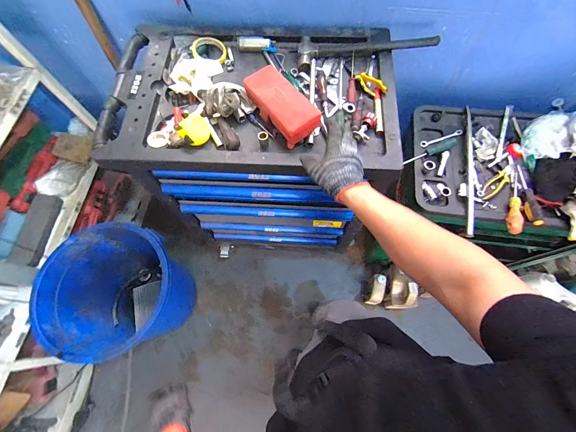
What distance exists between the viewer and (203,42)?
0.809 m

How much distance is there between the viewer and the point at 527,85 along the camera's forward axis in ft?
2.952

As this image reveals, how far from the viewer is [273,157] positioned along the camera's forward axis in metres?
0.681

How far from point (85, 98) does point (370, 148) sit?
133.2cm

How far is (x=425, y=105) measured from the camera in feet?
3.203

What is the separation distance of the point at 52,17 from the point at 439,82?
1.369 m

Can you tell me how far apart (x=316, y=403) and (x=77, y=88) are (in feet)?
5.087

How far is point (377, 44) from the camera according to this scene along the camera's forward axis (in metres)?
0.802

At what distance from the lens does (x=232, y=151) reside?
680mm

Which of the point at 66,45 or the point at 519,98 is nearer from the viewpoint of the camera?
the point at 519,98

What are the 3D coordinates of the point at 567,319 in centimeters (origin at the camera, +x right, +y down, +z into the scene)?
(26.4, 9.8, 26.5)

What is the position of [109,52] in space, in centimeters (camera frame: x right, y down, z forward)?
(-63.6, -58.0, 99.5)

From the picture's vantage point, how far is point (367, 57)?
0.804 m

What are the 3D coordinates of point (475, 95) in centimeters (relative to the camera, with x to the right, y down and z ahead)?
(63.1, -40.6, 94.1)

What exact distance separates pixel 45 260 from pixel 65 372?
0.620 m

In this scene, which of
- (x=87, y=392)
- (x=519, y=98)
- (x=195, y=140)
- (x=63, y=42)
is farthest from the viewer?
(x=87, y=392)

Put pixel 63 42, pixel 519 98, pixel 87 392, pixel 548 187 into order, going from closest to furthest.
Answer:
1. pixel 548 187
2. pixel 519 98
3. pixel 63 42
4. pixel 87 392

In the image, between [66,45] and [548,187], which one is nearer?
[548,187]

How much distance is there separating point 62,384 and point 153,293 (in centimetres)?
53.7

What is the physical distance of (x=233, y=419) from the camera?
4.515 feet

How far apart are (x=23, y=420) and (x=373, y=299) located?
159.1 cm

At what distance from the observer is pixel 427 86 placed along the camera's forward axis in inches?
37.22

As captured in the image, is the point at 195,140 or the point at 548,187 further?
the point at 548,187
